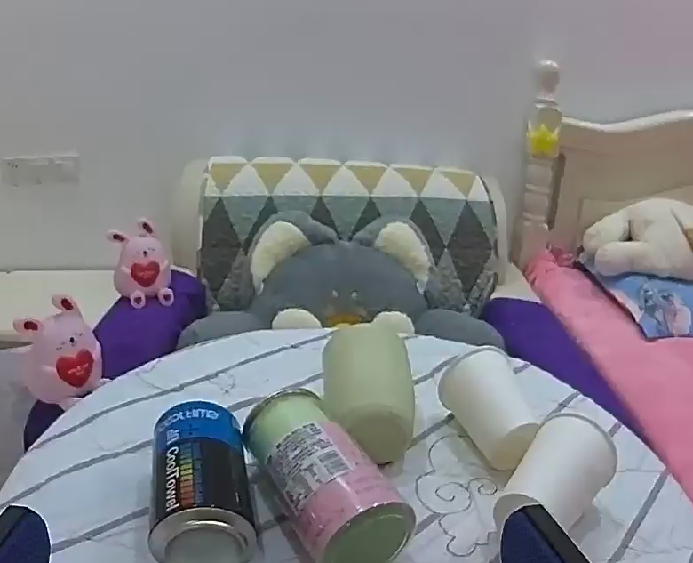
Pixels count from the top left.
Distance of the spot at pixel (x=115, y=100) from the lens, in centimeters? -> 126.1
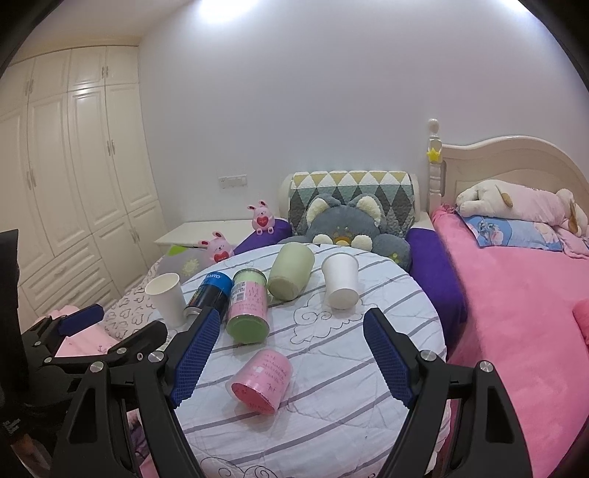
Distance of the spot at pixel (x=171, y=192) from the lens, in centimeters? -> 181.5
